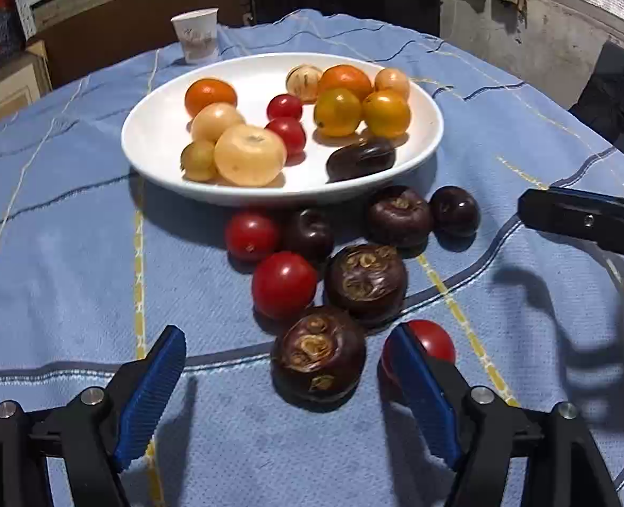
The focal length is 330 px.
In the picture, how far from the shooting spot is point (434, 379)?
0.274ft

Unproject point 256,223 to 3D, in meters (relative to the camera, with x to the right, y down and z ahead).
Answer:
(-0.028, -0.015, 0.162)

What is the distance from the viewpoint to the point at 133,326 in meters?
0.15

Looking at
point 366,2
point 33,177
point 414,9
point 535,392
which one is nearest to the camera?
point 535,392

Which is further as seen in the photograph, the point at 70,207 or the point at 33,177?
the point at 33,177

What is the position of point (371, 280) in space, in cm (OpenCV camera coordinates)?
(2.6, 1.2, 14.2)

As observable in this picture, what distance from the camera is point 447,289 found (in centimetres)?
16.4

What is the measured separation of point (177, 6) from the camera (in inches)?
36.03

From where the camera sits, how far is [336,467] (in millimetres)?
109

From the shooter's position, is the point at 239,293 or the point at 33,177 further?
the point at 33,177

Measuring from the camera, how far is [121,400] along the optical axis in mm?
69

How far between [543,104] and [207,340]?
1.541 feet

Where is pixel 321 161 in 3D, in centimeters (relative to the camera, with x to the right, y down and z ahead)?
(0.7, -6.4, 22.3)

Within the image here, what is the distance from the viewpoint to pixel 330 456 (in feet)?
0.37

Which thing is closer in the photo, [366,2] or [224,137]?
[224,137]

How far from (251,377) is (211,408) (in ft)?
0.07

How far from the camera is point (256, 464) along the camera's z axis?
109 mm

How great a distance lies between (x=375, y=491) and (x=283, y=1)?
1.43m

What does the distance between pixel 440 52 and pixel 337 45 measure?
0.547 feet

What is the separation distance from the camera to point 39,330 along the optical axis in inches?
5.43

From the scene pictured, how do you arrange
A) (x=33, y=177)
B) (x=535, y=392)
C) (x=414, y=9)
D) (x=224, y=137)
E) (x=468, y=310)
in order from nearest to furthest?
(x=535, y=392)
(x=468, y=310)
(x=224, y=137)
(x=33, y=177)
(x=414, y=9)

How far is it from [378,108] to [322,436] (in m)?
0.21

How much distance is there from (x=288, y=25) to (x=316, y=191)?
0.57 m
